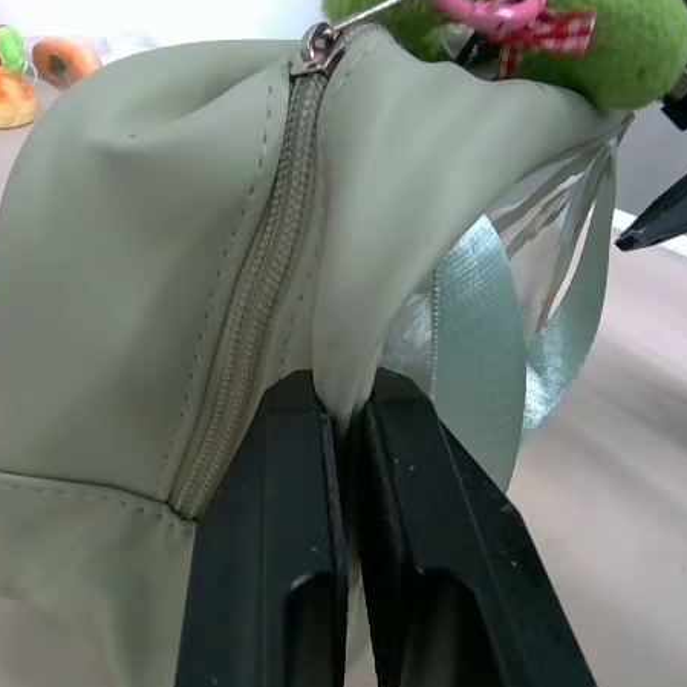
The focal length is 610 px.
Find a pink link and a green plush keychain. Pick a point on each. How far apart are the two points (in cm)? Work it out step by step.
Pink link: at (494, 19), depth ≈ 10.3 cm
Green plush keychain: at (634, 57), depth ≈ 11.0 cm
Difference across the image ≈ 2.9 cm
Depth difference = 11.0 - 10.3 = 0.7 cm
Distance = sqrt(difference across the image^2 + depth difference^2) = sqrt(2.9^2 + 0.7^2) = 3.0 cm
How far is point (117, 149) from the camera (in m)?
0.104
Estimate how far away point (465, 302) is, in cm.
10.5
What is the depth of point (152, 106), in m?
0.109
